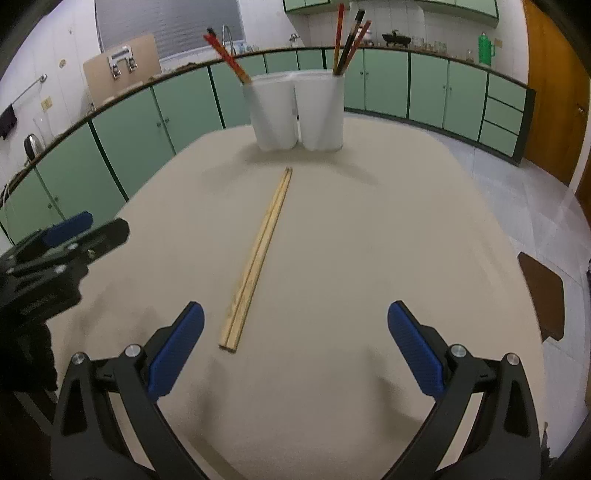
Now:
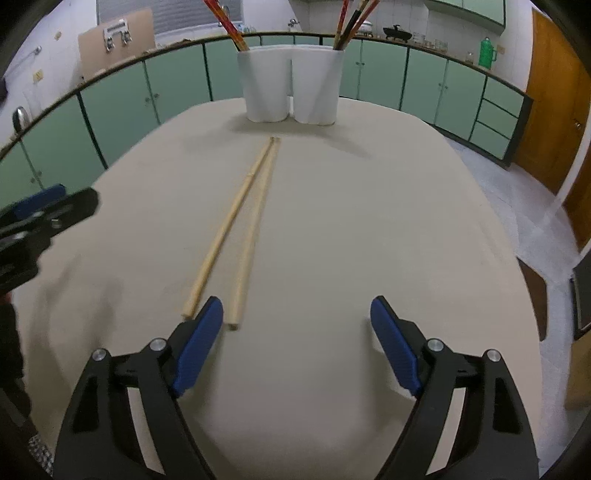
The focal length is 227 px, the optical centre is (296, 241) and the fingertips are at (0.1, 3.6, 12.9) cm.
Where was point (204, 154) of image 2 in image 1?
[221, 188]
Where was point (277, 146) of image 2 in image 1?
[289, 177]
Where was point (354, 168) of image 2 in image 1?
[363, 196]
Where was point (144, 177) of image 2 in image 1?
[166, 212]
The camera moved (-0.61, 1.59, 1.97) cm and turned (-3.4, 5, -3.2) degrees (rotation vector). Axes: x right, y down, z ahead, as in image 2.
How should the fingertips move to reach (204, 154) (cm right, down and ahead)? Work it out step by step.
Same point in image 1: (221, 188)
Lens distortion: too large to triangulate
Estimated depth ≈ 26.0 cm
Right of the camera ≈ -11.8 cm
Down from the camera ≈ -11.3 cm
Offset = (right, down, depth) - fingertips = (-11.8, -11.3, 26.0) - (0.1, 3.6, 12.9) = (-11.9, -14.9, 13.1) cm
Would closing now pinch that exact spot? no
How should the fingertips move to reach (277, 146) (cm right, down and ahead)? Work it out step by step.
Same point in image 1: (289, 177)
Lens distortion: too large to triangulate
Estimated depth ≈ 26.1 cm
Right of the camera ≈ -2.3 cm
Down from the camera ≈ -11.7 cm
Offset = (right, down, depth) - fingertips = (-2.3, -11.7, 26.1) - (0.1, 3.6, 12.9) = (-2.4, -15.3, 13.2) cm
Would closing now pinch that exact spot? no
